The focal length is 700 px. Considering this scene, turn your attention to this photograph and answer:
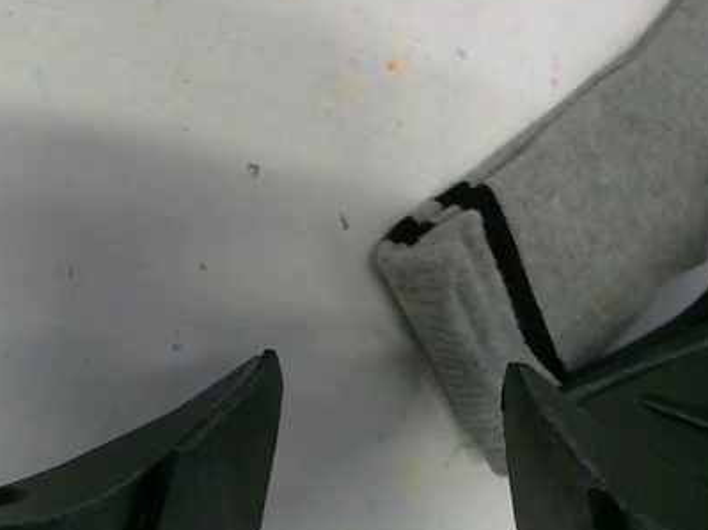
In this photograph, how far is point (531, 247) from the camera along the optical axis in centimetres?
19.7

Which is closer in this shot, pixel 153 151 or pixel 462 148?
pixel 153 151

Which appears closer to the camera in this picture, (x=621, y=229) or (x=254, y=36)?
(x=254, y=36)

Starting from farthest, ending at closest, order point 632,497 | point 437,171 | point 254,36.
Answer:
point 437,171
point 254,36
point 632,497

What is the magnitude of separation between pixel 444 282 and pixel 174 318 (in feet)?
0.207

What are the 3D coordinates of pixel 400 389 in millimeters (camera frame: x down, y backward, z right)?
(33, -183, 12)

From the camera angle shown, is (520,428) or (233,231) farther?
(233,231)

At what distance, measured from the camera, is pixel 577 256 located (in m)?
0.208

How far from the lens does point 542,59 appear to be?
0.193m

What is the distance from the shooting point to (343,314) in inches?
6.65

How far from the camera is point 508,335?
0.184 metres

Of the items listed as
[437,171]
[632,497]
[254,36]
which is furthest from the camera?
[437,171]

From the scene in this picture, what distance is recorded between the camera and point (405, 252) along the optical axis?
0.555 ft

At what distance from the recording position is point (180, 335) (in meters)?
0.147

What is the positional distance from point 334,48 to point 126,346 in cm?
7.8

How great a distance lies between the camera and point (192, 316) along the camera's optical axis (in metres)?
0.148

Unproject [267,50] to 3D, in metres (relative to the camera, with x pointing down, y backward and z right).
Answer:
(-0.045, -0.148, -0.018)

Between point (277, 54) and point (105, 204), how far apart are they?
4.7 centimetres

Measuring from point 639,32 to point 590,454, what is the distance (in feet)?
0.566

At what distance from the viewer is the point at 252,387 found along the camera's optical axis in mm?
124

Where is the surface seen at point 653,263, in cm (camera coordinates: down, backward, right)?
(-0.1, -22.8, 10.2)

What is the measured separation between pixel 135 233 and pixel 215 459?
5.5 centimetres

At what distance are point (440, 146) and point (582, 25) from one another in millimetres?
64
